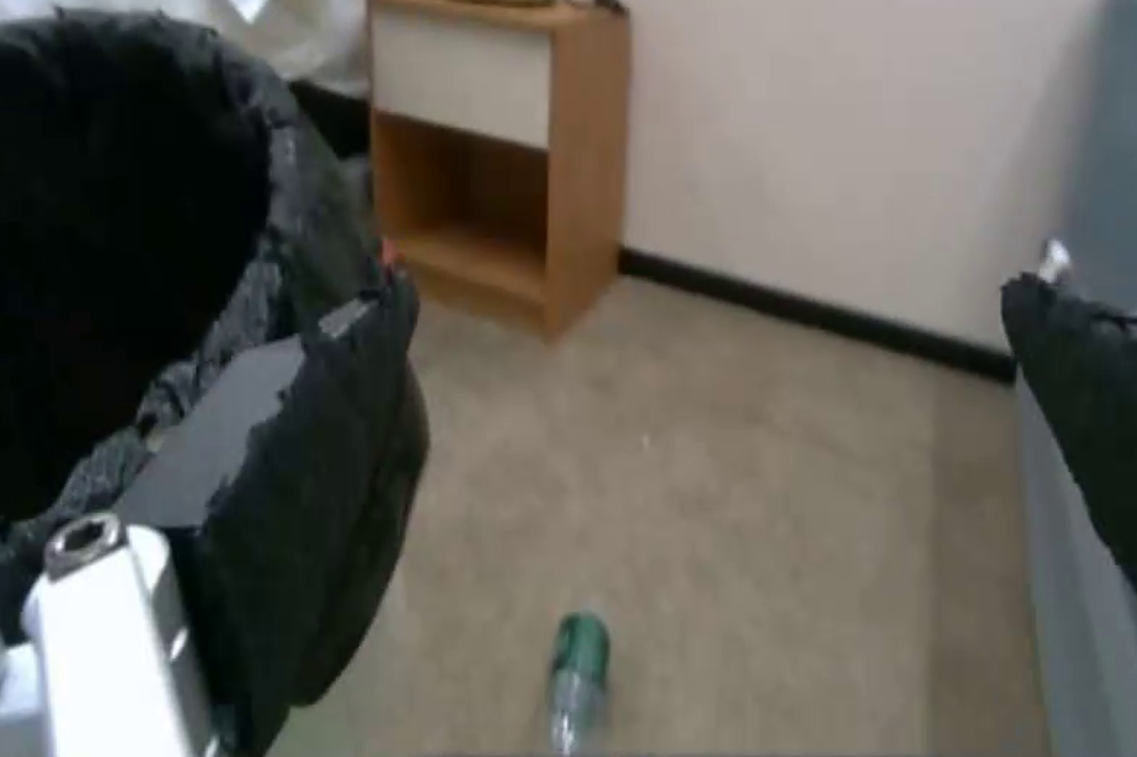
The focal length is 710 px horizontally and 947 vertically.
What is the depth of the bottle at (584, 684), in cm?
68.5
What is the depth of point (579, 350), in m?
1.31
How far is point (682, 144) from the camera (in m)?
1.48
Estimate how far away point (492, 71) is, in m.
1.23
